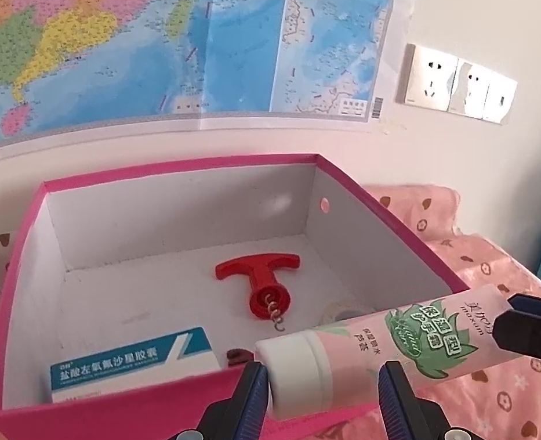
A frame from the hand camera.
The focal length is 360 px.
The spot at pixel x=294, y=292 is how far from the camera (mm)?

~343 millimetres.

whether the spot at pixel x=259, y=135 is farther from the viewer than the spot at pixel x=183, y=397
Write 1 for yes and 0 for no.

1

240 millimetres: is the spot at pixel x=492, y=126 farther than that from the camera? Write 1 for yes and 0 for no.

1

For this image, determine the depth of the spot at pixel x=37, y=291. Give it in mm.

~234 millimetres.

What's the distance from my viewpoint to the spot at pixel x=239, y=383 (mm)?

~101 millimetres.

Compute the depth of the spot at pixel x=314, y=114 in camera coordinates. Give it in mm.

~405 millimetres.

Distance between the spot at pixel x=492, y=126 and the spot at pixel x=239, y=383 please
Give it in mm.

~594 millimetres.

